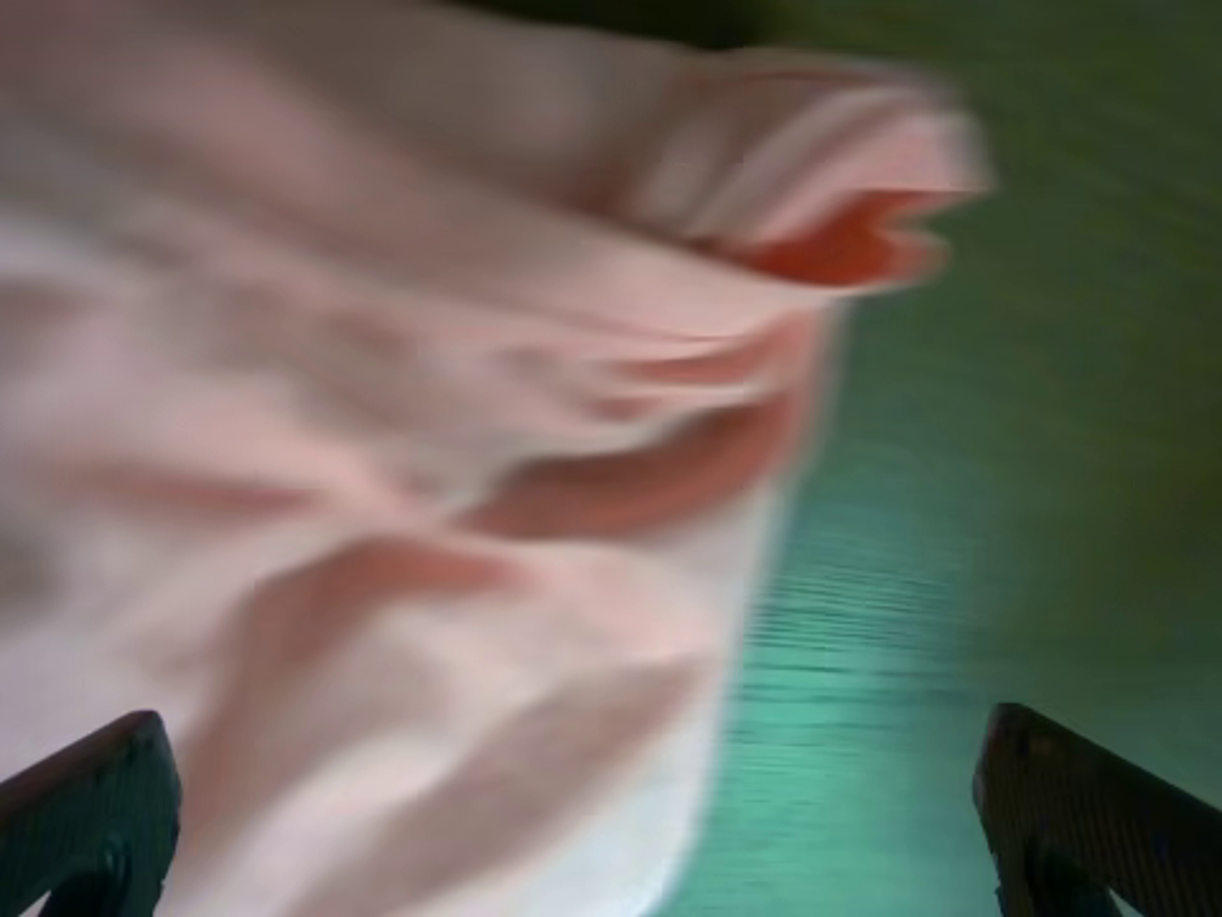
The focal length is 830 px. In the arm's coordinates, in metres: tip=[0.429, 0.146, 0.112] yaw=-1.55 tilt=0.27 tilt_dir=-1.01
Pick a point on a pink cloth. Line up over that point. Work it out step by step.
Pink cloth: pixel (380, 543)
Going straight down, the gripper lands at: (513, 573)
Gap right in the image ≈ -0.021 m
Gap up in the image ≈ 0.009 m
Image right, in the arm's axes = (cos(yaw), sin(yaw)) = (cos(-1.55), sin(-1.55)) = (0.021, -1.000)
Image up, in the arm's axes = (-sin(yaw), cos(yaw)) = (1.000, 0.021)
Move = gap right × image right + gap up × image up = -0.021 × (0.021, -1.000) + 0.009 × (1.000, 0.021) = (0.009, 0.021) m
Target = tip + move = (0.429, 0.146) + (0.009, 0.021) = (0.438, 0.167) m
Distance to move = √(0.009² + 0.021²) = 0.023 m
Lined up already (within 0.02 m)? 0.023 ≥ 0.02, so no
